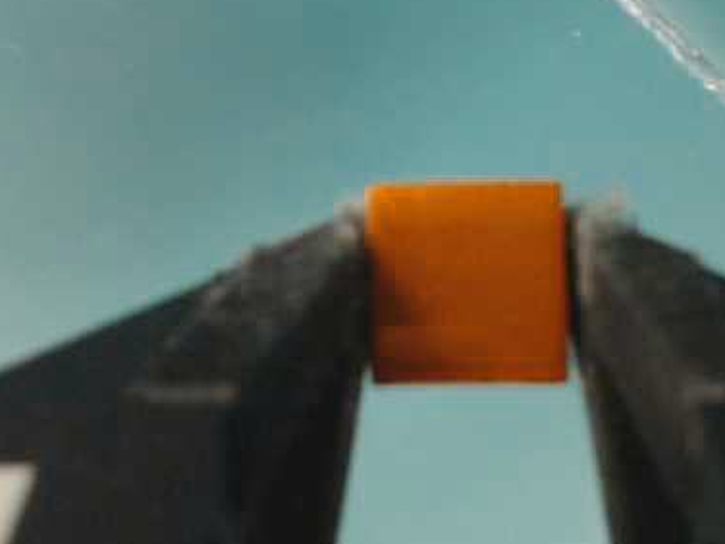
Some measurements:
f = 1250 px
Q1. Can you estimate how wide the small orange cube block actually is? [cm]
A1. roughly 2.2 centimetres

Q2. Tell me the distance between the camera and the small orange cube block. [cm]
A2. Estimated at 13.8 centimetres.

